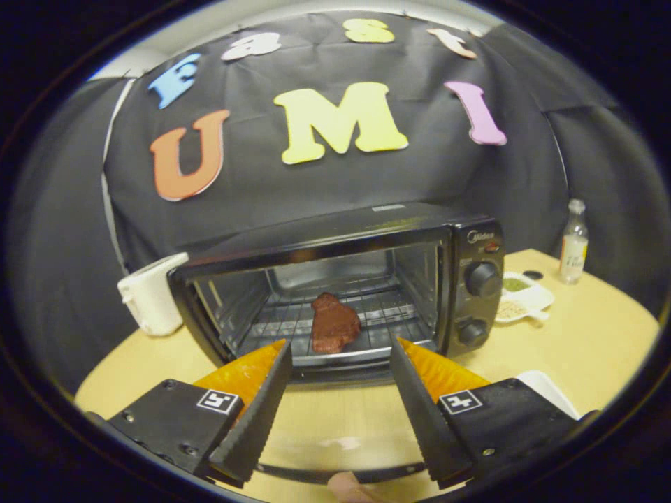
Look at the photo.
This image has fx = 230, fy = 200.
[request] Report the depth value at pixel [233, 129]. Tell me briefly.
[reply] Pixel [233, 129] is at a depth of 535 millimeters.
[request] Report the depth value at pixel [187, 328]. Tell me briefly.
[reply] Pixel [187, 328] is at a depth of 200 millimeters.
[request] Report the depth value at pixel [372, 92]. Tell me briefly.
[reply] Pixel [372, 92] is at a depth of 510 millimeters.
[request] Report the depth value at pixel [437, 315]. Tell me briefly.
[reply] Pixel [437, 315] is at a depth of 212 millimeters.
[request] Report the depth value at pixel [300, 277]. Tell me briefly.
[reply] Pixel [300, 277] is at a depth of 414 millimeters.
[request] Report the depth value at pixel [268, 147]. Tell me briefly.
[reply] Pixel [268, 147] is at a depth of 555 millimeters.
